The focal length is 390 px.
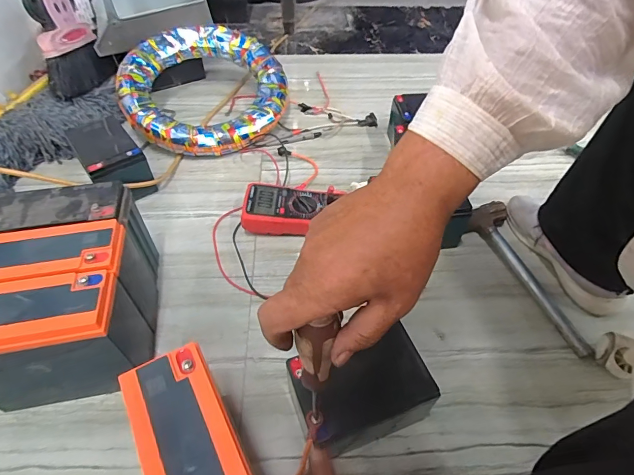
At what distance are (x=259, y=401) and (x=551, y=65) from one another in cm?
49.9

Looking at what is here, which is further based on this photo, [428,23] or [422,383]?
[428,23]

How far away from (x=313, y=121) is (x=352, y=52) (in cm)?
41.2

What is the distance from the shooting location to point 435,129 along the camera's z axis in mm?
235

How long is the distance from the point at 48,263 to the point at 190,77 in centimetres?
81.8

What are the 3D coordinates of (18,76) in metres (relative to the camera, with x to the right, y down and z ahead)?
(-0.789, -0.426, 1.024)

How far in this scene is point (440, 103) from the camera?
238 millimetres

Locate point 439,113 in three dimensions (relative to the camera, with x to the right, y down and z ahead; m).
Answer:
(0.075, -0.076, 0.237)

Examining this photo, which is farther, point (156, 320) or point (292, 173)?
point (292, 173)

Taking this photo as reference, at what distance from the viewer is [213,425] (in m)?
0.350

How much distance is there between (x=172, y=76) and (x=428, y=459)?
3.581 feet

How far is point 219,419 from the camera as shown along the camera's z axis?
0.355 m

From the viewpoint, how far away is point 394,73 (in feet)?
3.745

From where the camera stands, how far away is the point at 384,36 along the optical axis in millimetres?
1306

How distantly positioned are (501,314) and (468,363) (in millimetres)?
110

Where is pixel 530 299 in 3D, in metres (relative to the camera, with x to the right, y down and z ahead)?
(0.357, 0.103, 0.644)

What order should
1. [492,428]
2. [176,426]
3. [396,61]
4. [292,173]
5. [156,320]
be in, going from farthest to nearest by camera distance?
[396,61], [292,173], [156,320], [492,428], [176,426]

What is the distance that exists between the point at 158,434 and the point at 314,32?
1.325 metres

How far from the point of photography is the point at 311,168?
0.855 meters

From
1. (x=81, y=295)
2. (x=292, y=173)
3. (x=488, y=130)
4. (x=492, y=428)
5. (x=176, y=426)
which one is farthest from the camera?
(x=292, y=173)

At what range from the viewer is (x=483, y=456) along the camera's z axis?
0.495m

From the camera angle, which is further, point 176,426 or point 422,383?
point 422,383

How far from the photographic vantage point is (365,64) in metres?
1.176
